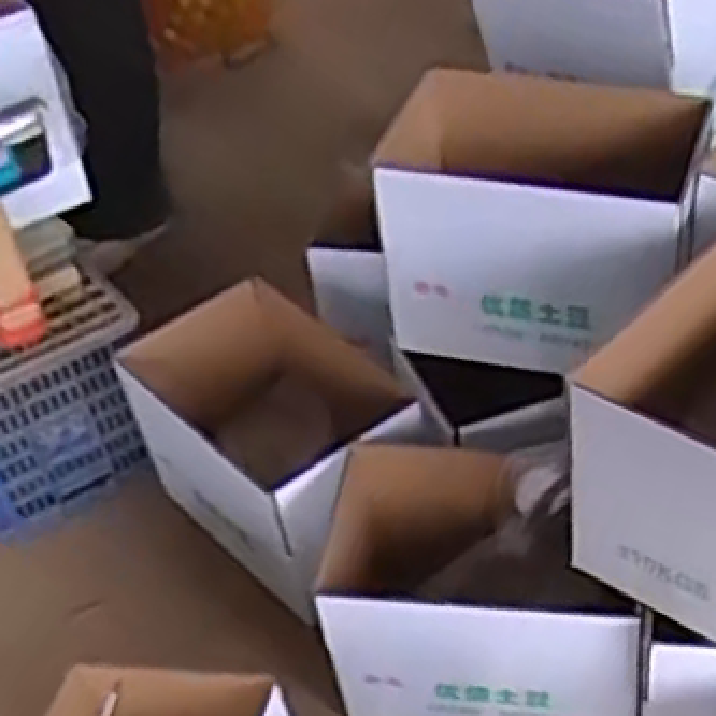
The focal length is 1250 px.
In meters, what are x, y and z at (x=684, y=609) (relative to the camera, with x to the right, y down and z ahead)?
(0.363, 0.278, 1.338)

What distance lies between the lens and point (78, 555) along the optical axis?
2.047m

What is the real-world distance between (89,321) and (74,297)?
40mm

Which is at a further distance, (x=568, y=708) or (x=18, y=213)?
(x=18, y=213)

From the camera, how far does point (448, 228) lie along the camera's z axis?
163.7 centimetres

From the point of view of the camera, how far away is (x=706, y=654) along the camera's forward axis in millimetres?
1364

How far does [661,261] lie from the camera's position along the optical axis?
1.542 m

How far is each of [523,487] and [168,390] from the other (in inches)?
24.66

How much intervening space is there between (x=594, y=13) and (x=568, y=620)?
1074 mm

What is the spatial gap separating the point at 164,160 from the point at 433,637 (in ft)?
5.301

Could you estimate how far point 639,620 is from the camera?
1385 mm

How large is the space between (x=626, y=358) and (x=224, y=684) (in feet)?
2.041

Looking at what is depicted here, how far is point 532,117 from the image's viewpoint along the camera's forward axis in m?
1.803

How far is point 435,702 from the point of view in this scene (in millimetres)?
1591

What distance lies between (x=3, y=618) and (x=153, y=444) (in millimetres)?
367

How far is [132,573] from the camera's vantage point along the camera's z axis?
6.710 ft

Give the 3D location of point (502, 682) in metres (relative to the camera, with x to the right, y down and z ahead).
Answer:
(0.179, 0.406, 1.523)

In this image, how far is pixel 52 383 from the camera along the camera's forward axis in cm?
195.5

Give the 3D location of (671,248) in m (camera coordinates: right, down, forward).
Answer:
(0.384, -0.135, 1.526)
